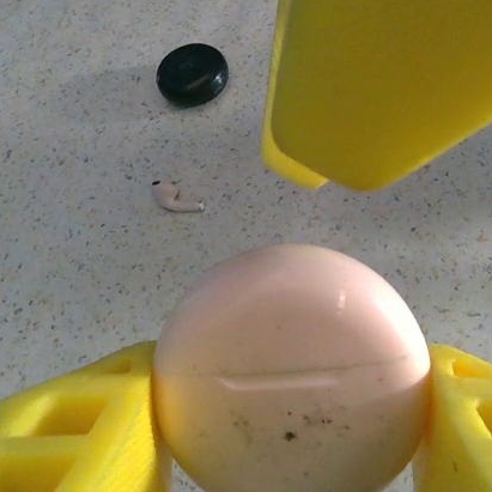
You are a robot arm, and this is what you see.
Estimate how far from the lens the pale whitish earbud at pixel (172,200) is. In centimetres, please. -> 27.4
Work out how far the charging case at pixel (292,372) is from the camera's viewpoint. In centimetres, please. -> 7.1
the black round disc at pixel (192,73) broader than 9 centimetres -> no
